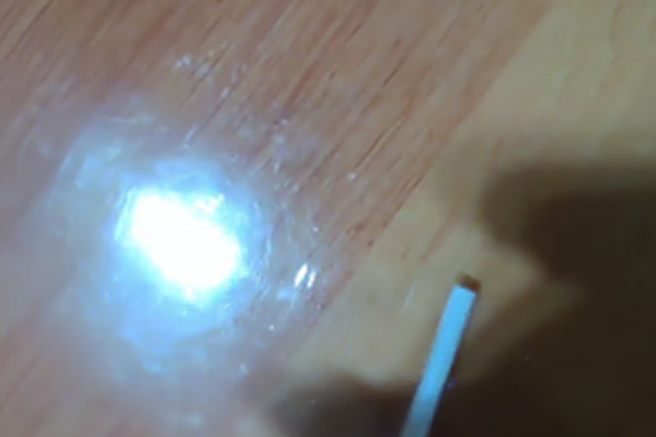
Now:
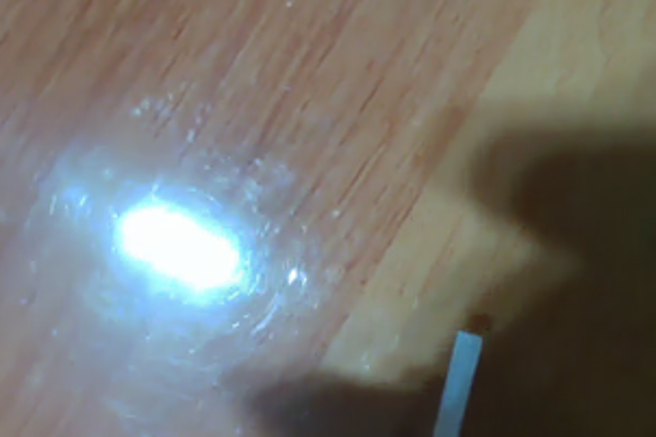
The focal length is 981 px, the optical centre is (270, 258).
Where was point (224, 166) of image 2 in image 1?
[253, 123]
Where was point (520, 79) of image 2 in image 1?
[533, 69]
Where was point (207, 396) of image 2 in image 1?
[217, 334]
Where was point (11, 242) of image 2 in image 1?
[52, 174]
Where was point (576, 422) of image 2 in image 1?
[554, 390]
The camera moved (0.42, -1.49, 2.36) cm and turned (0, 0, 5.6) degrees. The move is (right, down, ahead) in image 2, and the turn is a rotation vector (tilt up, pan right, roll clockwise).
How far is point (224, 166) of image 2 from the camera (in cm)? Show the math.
Match in image 1: (253, 123)
Lens distortion: small
With the camera's turn undone = (253, 123) rotated by (0, 0, -5.6) degrees = (240, 125)
Shift in y = 125 - 166 = -41 px
Pixels from centre = 125 - 258 = -133 px
Depth = (focal length * move down - pixels from centre * move ahead) / shift = (981 * (-1.49) - (-133) * 2.36) / (-41) = (-1461.69 - (-313.88)) / (-41) = -1147.81 / (-41) = 28.0 cm
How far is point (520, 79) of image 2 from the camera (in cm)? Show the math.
Match in image 1: (533, 69)
Lens distortion: small
With the camera's turn undone = (533, 69) rotated by (0, 0, -5.6) degrees = (513, 44)
Shift in y = 44 - 79 = -35 px
Pixels from centre = 44 - 258 = -214 px
Depth = (focal length * move down - pixels from centre * move ahead) / shift = (981 * (-1.49) - (-214) * 2.36) / (-35) = (-1461.69 - (-505.04)) / (-35) = -956.65 / (-35) = 27.3 cm
